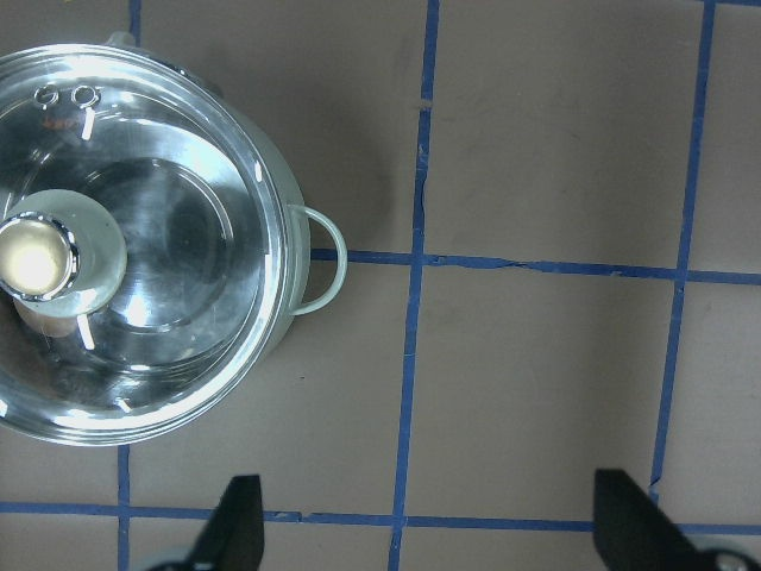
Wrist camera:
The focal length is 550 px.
* **delta to the lid at pixel (101,124) (gripper frame):** left: 20.9 centimetres, up: 14.9 centimetres and forward: 23.7 centimetres
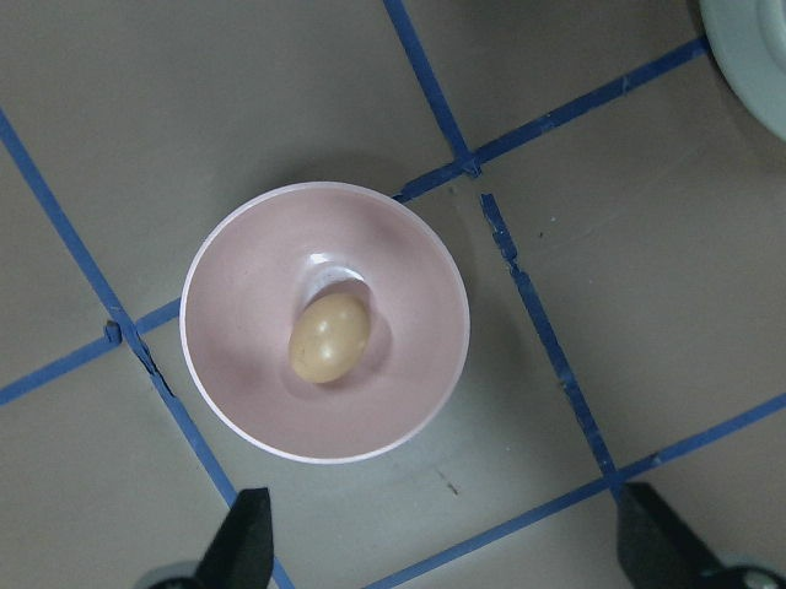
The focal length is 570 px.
* **delta to the pink bowl at pixel (301,242) (gripper frame):** left: 6.9 centimetres, up: 7.1 centimetres and forward: 18.6 centimetres
